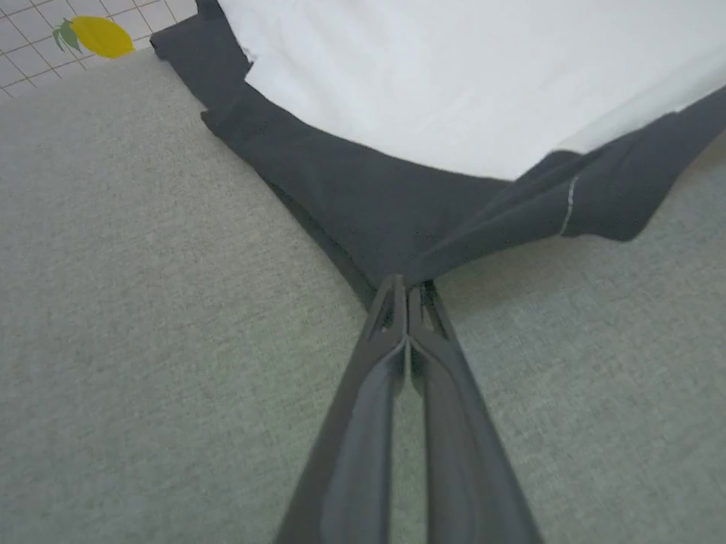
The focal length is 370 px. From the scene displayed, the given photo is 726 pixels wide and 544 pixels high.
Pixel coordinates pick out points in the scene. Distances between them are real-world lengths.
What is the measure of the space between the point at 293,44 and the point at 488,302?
7.66 inches

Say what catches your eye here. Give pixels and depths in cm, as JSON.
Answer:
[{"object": "garment", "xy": [396, 220], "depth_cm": 16.3}]

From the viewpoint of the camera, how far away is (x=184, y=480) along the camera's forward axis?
0.136 meters

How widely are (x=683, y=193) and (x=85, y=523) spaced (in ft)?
0.888

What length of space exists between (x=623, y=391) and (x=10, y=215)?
0.307 metres

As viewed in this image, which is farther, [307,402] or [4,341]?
[4,341]

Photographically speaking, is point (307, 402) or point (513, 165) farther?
point (513, 165)

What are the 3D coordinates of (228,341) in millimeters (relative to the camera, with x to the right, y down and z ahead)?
(-54, 28, 154)

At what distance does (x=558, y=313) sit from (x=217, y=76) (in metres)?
0.234

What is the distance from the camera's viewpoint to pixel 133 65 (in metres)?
0.265

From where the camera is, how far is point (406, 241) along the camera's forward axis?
0.157 metres

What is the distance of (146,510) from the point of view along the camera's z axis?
0.438 feet

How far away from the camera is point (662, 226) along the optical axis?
148 millimetres

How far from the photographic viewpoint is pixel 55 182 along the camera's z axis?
21.4 centimetres

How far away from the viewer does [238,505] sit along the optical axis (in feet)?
0.428

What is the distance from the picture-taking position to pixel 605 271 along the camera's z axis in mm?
144

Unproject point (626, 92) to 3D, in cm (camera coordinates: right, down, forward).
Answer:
(13.7, -9.4, 17.8)
